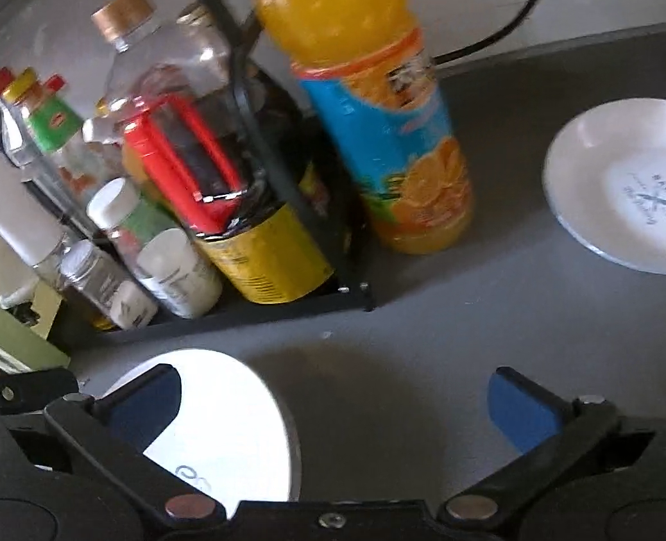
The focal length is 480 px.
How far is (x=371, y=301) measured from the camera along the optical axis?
0.349 meters

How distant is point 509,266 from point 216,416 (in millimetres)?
236

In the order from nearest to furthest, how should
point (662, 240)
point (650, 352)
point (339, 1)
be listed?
point (339, 1)
point (650, 352)
point (662, 240)

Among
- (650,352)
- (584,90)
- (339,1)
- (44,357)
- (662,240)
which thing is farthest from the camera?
(44,357)

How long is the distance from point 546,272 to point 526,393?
22.9cm

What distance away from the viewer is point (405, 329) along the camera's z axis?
1.090ft

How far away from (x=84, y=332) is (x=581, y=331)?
0.477 meters

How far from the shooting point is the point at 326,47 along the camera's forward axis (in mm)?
235

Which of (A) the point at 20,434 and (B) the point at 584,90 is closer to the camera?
(A) the point at 20,434

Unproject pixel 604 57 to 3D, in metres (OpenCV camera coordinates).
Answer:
(0.258, -0.200, 0.368)

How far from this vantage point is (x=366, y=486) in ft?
0.895

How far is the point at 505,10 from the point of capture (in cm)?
36.7

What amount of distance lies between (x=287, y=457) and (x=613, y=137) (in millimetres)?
340

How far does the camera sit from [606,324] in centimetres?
26.9

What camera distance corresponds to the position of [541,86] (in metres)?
0.397

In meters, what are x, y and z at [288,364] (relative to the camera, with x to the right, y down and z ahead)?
(-0.033, 0.071, 0.355)

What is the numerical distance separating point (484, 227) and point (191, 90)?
0.234 meters

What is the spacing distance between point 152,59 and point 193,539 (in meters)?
0.265

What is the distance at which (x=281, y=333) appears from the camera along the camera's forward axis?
1.229 feet

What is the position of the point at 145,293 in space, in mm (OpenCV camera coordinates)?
(-180, 23, 438)

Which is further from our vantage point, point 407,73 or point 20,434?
point 407,73

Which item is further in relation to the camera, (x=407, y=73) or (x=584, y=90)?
(x=584, y=90)

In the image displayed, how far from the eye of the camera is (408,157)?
28.8cm
